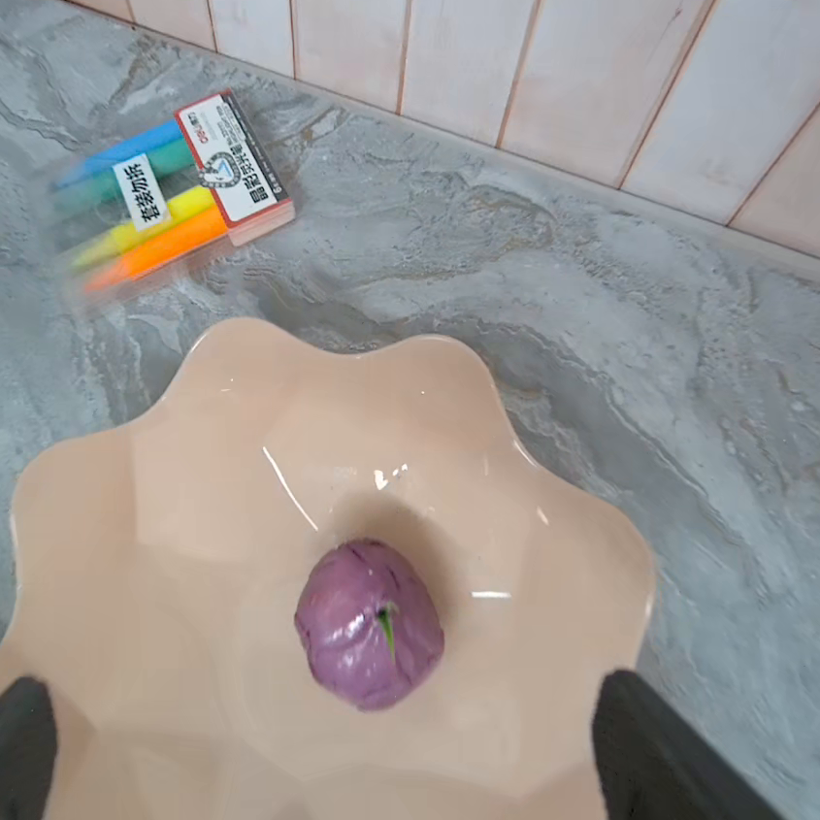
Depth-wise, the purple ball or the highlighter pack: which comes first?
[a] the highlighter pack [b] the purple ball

b

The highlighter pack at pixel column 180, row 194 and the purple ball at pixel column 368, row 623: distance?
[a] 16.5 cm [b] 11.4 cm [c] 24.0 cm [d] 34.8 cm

c

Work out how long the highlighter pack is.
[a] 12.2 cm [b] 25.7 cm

a

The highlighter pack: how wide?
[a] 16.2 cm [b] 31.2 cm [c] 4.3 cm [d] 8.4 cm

d

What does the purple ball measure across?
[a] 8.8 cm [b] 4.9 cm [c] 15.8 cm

b

